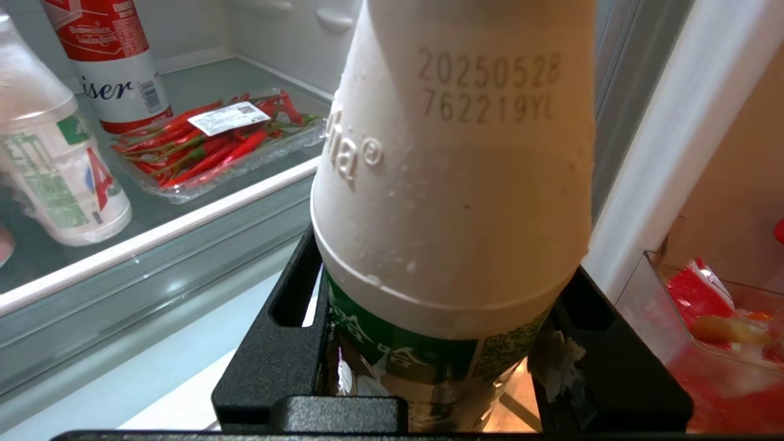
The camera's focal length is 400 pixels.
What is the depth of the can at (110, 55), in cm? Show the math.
Physical span: about 6.6 cm
Endpoints: (76, 69), (147, 41)
Span in pixels = sqrt((147 - 76)^2 + (69 - 41)^2) = 76 px
Distance = focal length * physical span / span in pixels = 400 * 6.6 / 76 = 34.7 cm
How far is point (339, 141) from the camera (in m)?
0.068
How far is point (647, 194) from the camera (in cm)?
24.9
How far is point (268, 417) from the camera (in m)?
0.068
